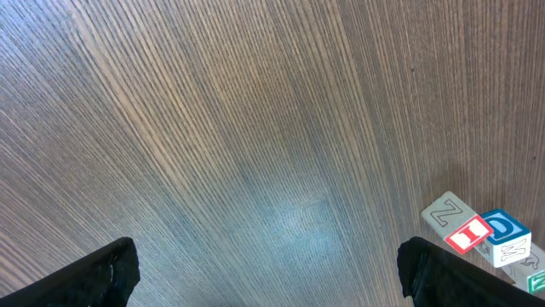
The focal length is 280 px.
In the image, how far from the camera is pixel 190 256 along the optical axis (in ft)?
0.718

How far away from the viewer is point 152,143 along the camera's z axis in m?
0.173

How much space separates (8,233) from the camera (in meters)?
0.188

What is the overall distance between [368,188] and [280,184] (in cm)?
6.9

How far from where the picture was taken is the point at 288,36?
0.155 meters

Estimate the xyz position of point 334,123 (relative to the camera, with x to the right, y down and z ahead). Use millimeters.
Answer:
(40, -20, 182)

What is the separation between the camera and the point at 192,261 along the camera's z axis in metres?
0.222

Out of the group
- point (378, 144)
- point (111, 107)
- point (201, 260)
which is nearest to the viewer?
point (111, 107)

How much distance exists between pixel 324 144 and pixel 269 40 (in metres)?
0.076

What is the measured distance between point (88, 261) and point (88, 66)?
0.388ft

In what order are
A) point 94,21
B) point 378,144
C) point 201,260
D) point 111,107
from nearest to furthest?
point 94,21 → point 111,107 → point 378,144 → point 201,260

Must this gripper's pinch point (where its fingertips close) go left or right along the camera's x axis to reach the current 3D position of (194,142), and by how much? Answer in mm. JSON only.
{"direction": "left", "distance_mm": 50}

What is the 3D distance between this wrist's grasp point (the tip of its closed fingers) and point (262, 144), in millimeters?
97

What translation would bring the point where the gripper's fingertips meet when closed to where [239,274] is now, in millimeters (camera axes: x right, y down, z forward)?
(-28, 68, 140)

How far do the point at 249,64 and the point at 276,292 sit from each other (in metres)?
0.202

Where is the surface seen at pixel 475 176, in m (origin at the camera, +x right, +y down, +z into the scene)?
(0.161, 0.017, 0.219)

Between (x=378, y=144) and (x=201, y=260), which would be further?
(x=201, y=260)

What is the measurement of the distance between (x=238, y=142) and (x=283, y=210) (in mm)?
65

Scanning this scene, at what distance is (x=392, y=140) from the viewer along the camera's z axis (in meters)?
0.194

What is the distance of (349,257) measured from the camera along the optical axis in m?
0.243

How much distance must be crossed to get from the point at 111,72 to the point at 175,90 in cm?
3.5

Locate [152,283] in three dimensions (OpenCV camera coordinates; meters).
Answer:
(-0.100, 0.107, 0.227)

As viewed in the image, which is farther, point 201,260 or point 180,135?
point 201,260

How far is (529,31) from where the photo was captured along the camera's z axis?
0.171 m

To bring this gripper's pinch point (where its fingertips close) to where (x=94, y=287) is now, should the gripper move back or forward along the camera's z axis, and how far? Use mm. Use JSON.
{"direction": "back", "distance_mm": 21}

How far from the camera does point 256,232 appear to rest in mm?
216

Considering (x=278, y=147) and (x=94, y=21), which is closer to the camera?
(x=94, y=21)
